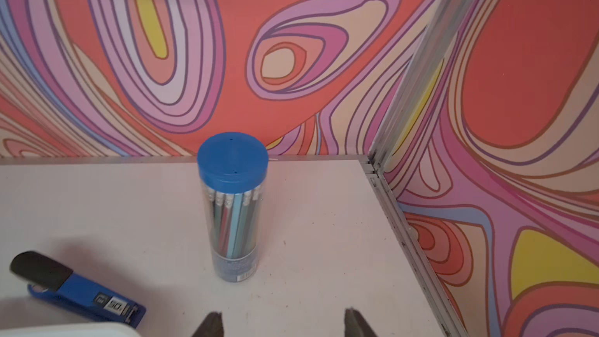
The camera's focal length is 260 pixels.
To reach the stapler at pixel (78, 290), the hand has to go left.
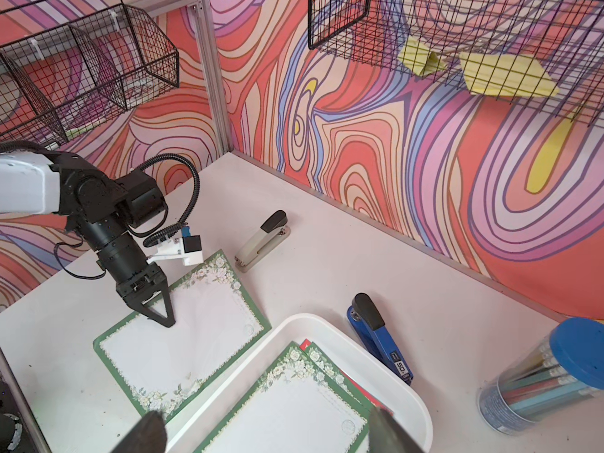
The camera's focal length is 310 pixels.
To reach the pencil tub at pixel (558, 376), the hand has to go right.
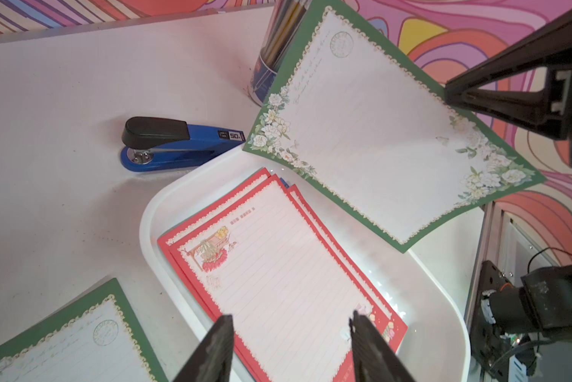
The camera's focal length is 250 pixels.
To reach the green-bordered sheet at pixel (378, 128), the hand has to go right.
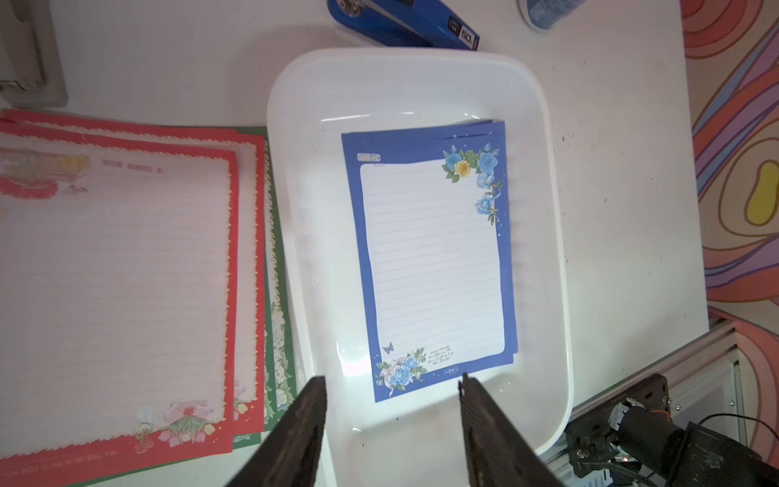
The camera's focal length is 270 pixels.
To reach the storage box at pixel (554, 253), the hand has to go right.
